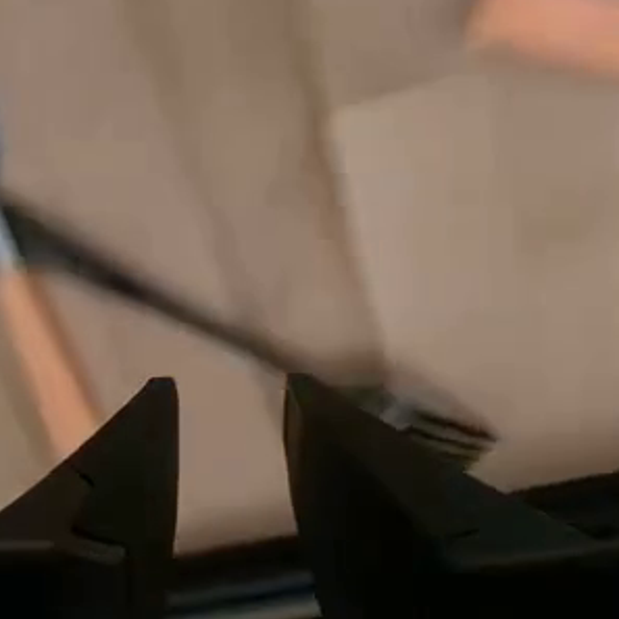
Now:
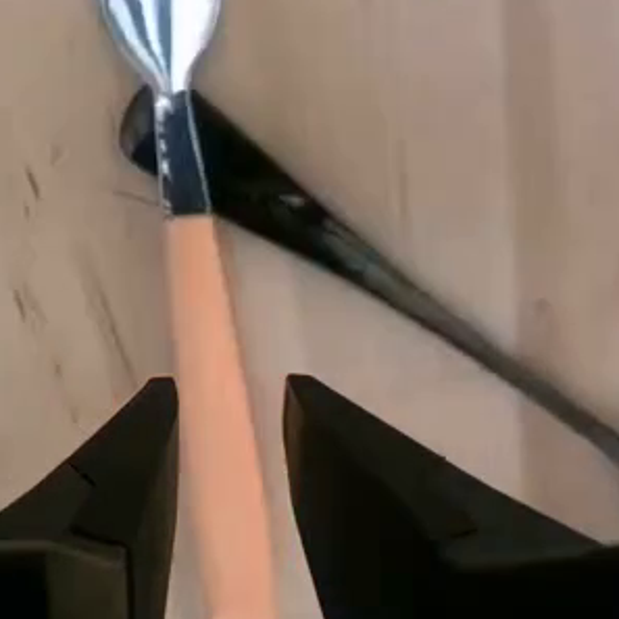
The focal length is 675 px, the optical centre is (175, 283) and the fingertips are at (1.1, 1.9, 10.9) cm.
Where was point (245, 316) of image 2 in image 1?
[61, 324]
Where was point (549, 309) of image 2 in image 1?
[249, 297]
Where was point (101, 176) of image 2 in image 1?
out of view
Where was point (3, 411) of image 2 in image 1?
out of view
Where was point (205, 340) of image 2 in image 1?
[39, 348]
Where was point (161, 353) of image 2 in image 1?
[11, 357]
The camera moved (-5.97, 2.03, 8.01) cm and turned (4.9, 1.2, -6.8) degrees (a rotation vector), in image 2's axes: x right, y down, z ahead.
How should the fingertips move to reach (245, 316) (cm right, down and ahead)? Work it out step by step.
Match in image 1: (61, 324)
Lens distortion: small
Without the rotation = (61, 324) rotated by (-4.9, -1.2, 6.8) degrees = (38, 368)
Parallax in x = 38 - 245 = -207 px
Pixels from centre = 38 - 175 = -137 px
Depth = (focal length * move right - pixels from centre * move ahead) / parallax = (675 * (-5.97) - (-137) * 8.01) / (-207) = (-4029.75 - (-1097.37)) / (-207) = -2932.38 / (-207) = 14.2 cm
Right of the camera = (x - centre x) * depth / focal length = (245 - 175) * 14.2 / 675 = 1.5 cm
Down from the camera = (y - centre y) * depth / focal length = (316 - 283) * 14.2 / 675 = 0.7 cm
From the fingertips = (right, down, depth) - fingertips = (1.5, 0.7, 14.2) - (1.1, 1.9, 10.9) = (0.4, -1.2, 3.3) cm
Between the fingers? no
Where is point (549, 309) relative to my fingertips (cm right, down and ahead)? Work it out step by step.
Match in image 1: (249, 297)
Lens distortion: small
Without the rotation = (249, 297) rotated by (-4.9, -1.2, 6.8) degrees = (230, 363)
Parallax in x = 230 - 549 = -319 px
Pixels from centre = 230 - 175 = 55 px
Depth = (focal length * move right - pixels from centre * move ahead) / parallax = (675 * (-5.97) - 55 * 8.01) / (-319) = (-4029.75 - 440.55) / (-319) = -4470.3 / (-319) = 14.0 cm
Right of the camera = (x - centre x) * depth / focal length = (549 - 175) * 14.0 / 675 = 7.8 cm
Down from the camera = (y - centre y) * depth / focal length = (309 - 283) * 14.0 / 675 = 0.5 cm
From the fingertips = (right, down, depth) - fingertips = (7.8, 0.5, 14.0) - (1.1, 1.9, 10.9) = (6.7, -1.4, 3.1) cm
Between the fingers? no
